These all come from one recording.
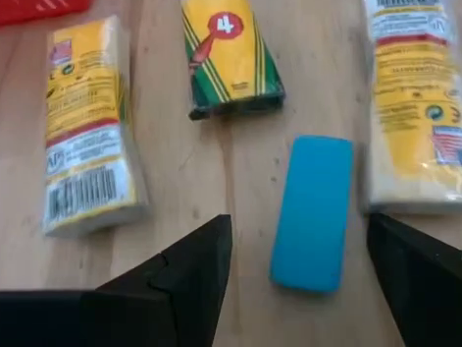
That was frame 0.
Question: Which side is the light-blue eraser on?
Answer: Right.

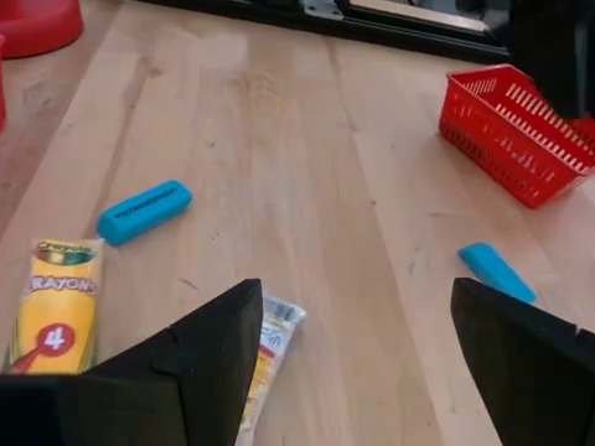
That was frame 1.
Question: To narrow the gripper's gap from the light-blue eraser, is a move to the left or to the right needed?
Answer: Left.

